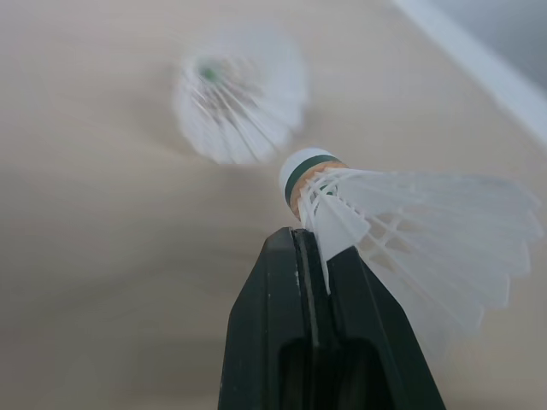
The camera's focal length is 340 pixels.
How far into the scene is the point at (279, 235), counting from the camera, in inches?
3 in
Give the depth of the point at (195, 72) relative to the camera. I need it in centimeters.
21 cm
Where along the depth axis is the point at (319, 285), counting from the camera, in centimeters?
7 cm
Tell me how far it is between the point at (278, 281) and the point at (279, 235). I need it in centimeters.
2 cm
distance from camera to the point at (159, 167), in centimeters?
15 cm
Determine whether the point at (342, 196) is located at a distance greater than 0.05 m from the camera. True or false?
True
